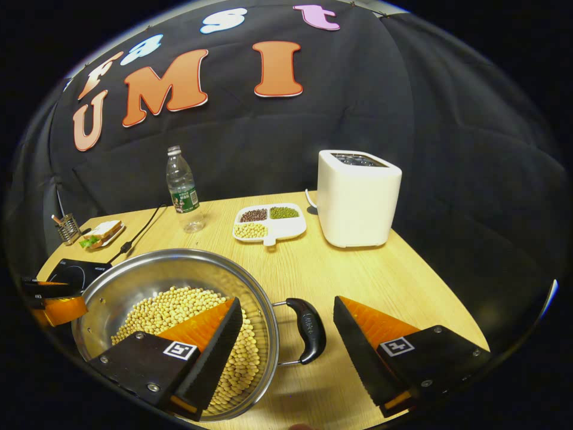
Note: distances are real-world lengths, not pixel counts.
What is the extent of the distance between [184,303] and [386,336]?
24.5 cm

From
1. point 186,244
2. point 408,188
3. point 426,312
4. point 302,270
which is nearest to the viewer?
point 426,312

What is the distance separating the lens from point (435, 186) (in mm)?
541

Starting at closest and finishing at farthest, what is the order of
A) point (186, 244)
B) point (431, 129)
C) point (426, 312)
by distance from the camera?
1. point (426, 312)
2. point (186, 244)
3. point (431, 129)

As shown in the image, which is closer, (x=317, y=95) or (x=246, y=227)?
(x=246, y=227)

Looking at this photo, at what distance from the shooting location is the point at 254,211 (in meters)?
0.469

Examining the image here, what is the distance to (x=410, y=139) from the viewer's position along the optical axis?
0.596m

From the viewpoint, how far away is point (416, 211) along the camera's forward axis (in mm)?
646

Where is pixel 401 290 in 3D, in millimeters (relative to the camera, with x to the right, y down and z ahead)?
(165, 121, 218)

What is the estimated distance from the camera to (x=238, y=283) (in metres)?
0.198

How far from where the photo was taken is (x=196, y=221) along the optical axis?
0.419 meters

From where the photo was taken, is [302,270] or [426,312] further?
[302,270]

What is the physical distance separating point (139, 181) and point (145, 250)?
417mm

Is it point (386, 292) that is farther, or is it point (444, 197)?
point (444, 197)

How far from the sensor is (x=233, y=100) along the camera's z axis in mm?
498

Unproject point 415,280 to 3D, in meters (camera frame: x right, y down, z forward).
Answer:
(0.197, 0.113, 0.228)

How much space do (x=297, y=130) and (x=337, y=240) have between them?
45.6 centimetres

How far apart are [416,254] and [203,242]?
424 millimetres

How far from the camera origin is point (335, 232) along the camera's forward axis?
11.96 inches

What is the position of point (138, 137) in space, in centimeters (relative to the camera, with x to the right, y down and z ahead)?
(-53.9, -32.9, 48.7)

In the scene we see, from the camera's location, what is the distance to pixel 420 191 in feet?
2.009

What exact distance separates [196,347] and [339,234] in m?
0.272

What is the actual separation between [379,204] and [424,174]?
52.6 centimetres
